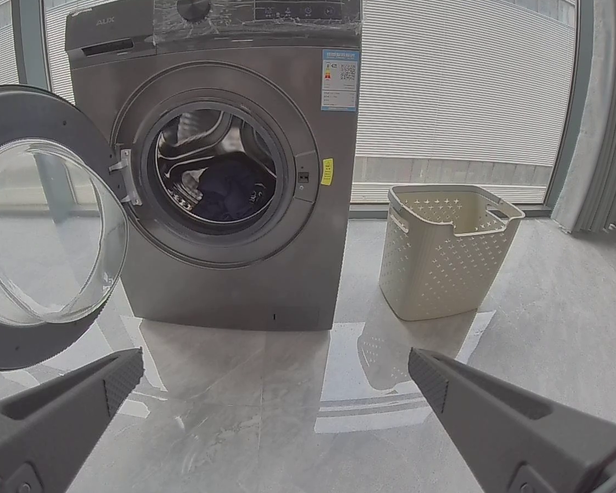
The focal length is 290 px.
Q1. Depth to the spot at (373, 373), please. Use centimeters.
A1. 71.7

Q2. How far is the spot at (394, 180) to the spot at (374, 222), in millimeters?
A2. 241

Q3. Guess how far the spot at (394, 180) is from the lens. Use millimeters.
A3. 1424

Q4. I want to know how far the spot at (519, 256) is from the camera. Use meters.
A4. 1.193

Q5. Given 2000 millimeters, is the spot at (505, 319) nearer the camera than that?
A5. yes

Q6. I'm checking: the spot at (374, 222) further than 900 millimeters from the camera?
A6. yes

